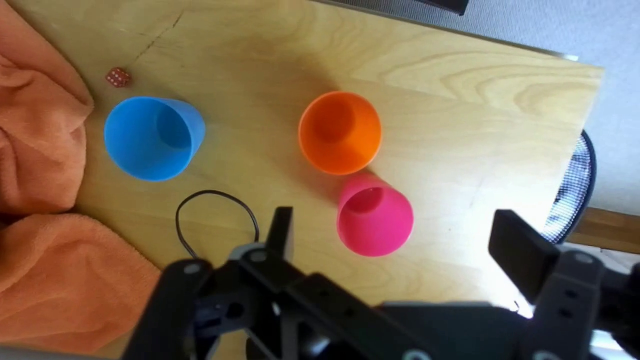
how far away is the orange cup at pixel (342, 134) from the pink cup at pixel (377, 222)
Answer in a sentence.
That's roughly 108 mm.
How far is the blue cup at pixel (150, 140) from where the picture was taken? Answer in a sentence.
I'd say 388 mm.
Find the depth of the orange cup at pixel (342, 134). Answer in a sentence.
I'd estimate 414 mm.
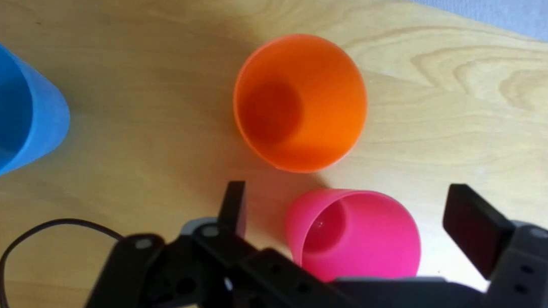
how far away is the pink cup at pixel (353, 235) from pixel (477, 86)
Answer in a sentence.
That's roughly 169 mm.
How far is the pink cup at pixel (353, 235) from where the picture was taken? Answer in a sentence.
I'd say 288 mm.
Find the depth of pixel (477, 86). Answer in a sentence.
I'd estimate 320 mm.
